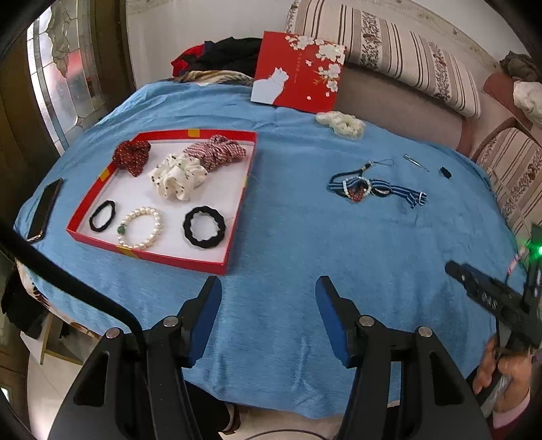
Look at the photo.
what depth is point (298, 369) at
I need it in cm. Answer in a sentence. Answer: The z-distance from the camera to point (298, 369) is 17.0 cm.
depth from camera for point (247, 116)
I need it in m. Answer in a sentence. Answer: From the lens, point (247, 116) is about 0.461 m away.
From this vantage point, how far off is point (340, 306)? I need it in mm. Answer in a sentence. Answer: In this image, the depth of point (340, 306) is roughly 81 mm.
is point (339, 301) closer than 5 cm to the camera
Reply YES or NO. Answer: NO.
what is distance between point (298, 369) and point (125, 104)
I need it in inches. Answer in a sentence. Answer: The estimated distance from point (125, 104) to point (298, 369) is 33.5 in.
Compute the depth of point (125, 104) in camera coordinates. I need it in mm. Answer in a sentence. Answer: Looking through the camera, point (125, 104) is about 509 mm away.
